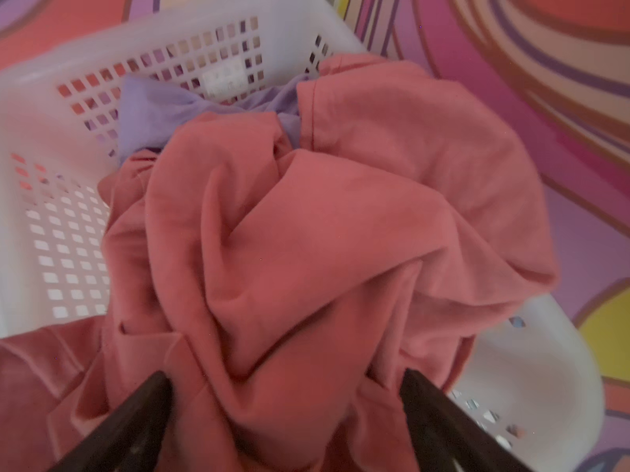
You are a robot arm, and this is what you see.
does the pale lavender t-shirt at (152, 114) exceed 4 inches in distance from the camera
Yes.

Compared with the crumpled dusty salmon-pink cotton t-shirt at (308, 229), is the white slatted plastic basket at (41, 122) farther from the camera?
Yes.

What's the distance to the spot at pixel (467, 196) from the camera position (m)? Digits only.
0.156

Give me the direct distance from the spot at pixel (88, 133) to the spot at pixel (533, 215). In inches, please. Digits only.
12.2

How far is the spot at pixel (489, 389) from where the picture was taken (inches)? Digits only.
7.4

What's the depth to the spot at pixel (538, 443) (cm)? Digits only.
15.2

